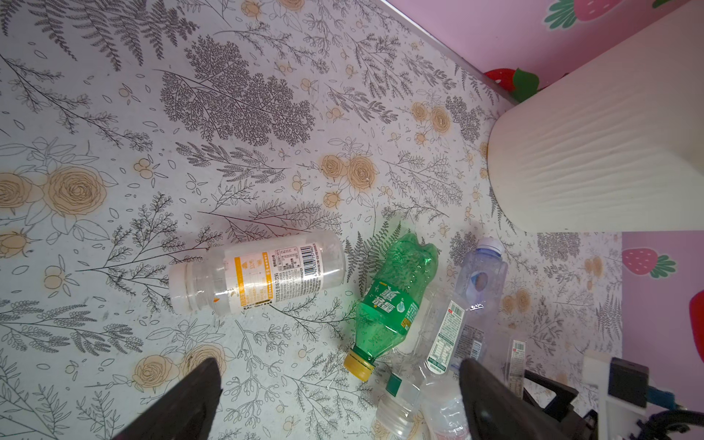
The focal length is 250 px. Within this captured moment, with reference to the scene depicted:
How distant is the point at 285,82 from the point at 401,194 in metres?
0.199

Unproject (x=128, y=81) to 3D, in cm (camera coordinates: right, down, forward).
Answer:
(-20.1, -13.2, 23.1)

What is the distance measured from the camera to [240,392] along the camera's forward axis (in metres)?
0.249

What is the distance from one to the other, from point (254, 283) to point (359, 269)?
142mm

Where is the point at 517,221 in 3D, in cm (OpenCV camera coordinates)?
(30.4, -1.6, 42.6)

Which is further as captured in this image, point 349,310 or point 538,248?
point 538,248

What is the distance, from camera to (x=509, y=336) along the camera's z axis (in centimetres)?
32.9

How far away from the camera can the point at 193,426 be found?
0.079m

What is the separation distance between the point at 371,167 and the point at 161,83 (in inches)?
9.50

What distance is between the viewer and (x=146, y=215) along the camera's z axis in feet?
0.751

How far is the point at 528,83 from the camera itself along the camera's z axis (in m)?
0.468

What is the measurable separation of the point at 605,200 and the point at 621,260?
0.473 m

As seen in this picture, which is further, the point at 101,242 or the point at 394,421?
the point at 394,421

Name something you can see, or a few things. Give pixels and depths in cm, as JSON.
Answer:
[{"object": "orange-labelled bottle", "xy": [259, 272], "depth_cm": 21.0}, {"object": "bin", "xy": [609, 160], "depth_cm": 28.5}]

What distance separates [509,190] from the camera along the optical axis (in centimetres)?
40.0

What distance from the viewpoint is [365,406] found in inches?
11.87

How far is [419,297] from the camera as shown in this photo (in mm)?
275

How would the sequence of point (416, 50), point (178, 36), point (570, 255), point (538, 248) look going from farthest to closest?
point (570, 255) → point (538, 248) → point (416, 50) → point (178, 36)
